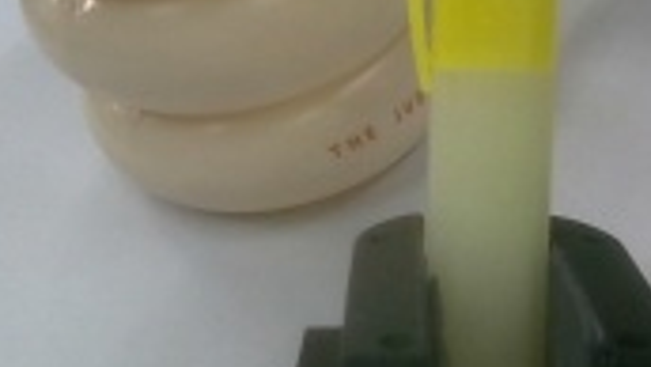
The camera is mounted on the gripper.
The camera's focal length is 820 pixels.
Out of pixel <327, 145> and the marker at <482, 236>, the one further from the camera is pixel <327, 145>.
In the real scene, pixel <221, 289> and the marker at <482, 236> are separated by 124 millimeters, point to point.
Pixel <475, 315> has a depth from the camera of 83 millimeters.
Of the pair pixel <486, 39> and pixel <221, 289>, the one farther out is pixel <221, 289>.
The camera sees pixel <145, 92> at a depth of 181 millimeters.
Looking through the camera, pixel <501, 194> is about 81 millimeters away.
